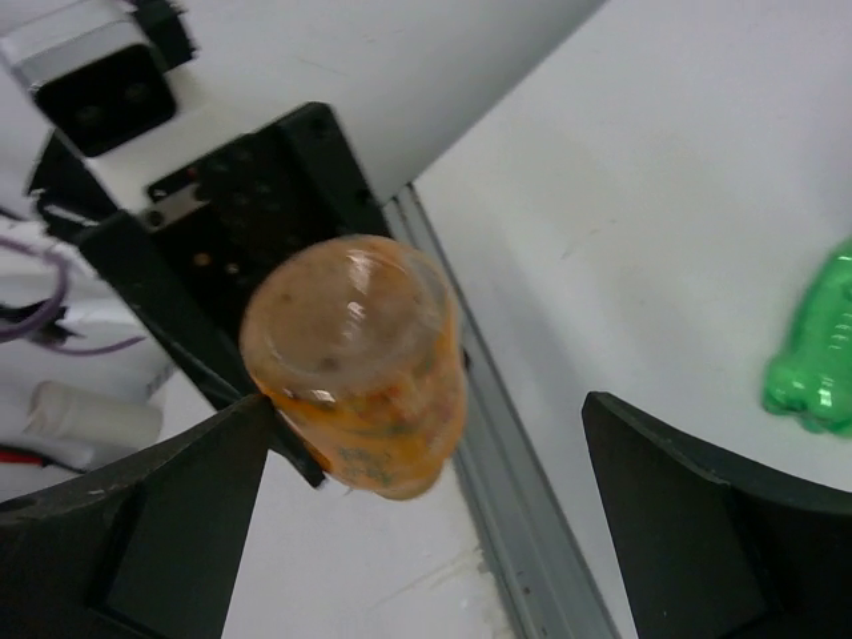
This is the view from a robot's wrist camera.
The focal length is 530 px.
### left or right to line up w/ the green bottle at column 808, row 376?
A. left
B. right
B

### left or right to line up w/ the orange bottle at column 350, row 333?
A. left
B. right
A

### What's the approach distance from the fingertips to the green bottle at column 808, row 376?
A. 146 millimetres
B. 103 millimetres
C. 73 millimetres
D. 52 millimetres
B

